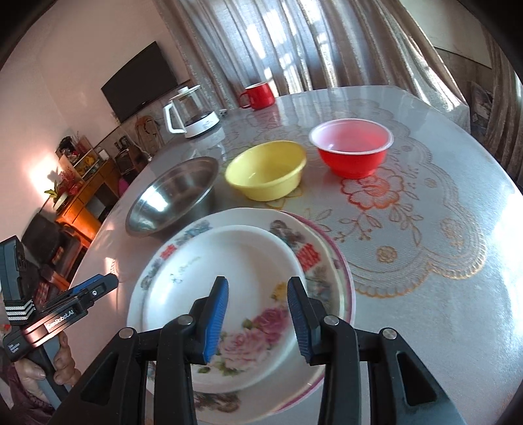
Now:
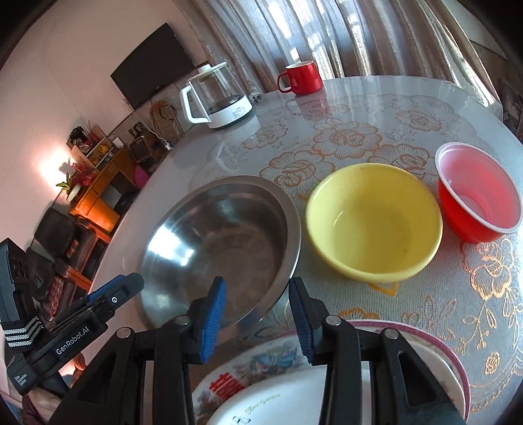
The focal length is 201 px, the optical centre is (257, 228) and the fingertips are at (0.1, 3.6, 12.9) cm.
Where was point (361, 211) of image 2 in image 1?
[267, 171]
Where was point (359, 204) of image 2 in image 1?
[266, 167]
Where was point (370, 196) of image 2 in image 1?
[272, 162]
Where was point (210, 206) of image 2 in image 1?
[179, 177]
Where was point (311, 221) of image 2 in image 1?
[228, 173]
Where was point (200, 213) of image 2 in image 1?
[172, 182]
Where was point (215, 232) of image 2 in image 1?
[181, 194]
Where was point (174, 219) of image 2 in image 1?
[155, 186]
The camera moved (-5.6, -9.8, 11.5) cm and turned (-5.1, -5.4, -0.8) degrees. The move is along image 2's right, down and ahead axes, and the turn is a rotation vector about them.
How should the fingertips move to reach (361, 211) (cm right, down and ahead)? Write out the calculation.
In image 1: (267, 171)
Lens distortion: too large to triangulate
Depth ≈ 17.6 cm
Right of the camera ≈ 10.1 cm
Down from the camera ≈ -1.6 cm
From the fingertips = (right, down, depth) - fingertips = (10.1, -1.6, 17.6) - (0.1, 3.6, 12.9) = (10.0, -5.2, 4.7) cm
Between the fingers? no
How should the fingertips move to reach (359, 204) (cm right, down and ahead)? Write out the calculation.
In image 1: (266, 167)
Lens distortion: too large to triangulate
Depth ≈ 17.5 cm
Right of the camera ≈ 9.9 cm
Down from the camera ≈ -2.3 cm
From the fingertips = (right, down, depth) - fingertips = (9.9, -2.3, 17.5) - (0.1, 3.6, 12.9) = (9.8, -5.9, 4.6) cm
Between the fingers? no
